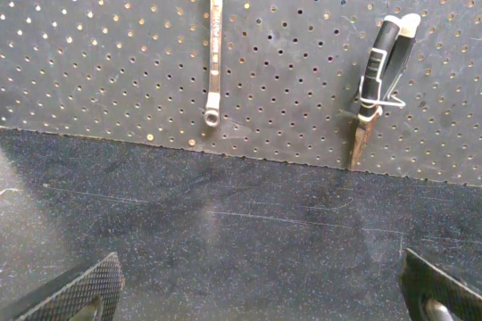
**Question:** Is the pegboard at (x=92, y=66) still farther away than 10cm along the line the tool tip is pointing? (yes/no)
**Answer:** yes

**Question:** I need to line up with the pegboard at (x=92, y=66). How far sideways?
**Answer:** With respect to the gripper tips, the lateral displacement of the pegboard at (x=92, y=66) is 192mm to the left.

